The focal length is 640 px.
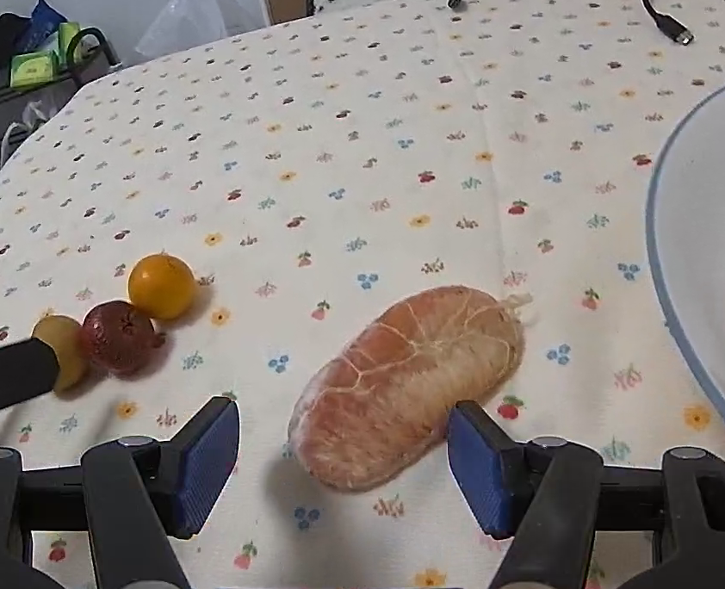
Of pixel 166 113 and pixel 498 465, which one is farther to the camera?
pixel 166 113

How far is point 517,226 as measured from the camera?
22.5 centimetres

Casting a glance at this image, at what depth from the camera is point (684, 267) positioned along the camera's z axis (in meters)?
0.149

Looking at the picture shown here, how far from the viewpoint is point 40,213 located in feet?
1.097

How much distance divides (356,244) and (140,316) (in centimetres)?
8.4

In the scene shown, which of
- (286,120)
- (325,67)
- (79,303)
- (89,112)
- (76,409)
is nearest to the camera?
(76,409)

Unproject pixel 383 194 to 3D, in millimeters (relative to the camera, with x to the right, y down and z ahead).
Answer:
(9, -41, 260)

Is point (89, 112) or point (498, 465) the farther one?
point (89, 112)

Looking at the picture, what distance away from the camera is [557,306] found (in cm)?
19.4

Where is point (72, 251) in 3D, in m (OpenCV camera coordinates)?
(-0.142, -0.020, 0.293)

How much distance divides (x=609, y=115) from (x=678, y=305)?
155mm

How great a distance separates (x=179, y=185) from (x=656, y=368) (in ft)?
0.783

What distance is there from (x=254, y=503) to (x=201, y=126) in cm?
24.9

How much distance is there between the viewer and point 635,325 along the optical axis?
181mm

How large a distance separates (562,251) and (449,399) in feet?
0.239

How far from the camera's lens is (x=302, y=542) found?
15.9 cm

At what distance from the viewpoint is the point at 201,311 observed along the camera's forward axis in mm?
236

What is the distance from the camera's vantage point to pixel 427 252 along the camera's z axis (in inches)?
8.98

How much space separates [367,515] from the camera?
0.528ft

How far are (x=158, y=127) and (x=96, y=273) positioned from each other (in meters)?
0.135

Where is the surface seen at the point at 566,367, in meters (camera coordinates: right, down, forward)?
(0.058, 0.021, 0.178)

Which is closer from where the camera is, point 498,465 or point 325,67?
point 498,465

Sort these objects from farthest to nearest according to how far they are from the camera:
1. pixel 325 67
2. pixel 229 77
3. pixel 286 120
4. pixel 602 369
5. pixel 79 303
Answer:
pixel 229 77 → pixel 325 67 → pixel 286 120 → pixel 79 303 → pixel 602 369
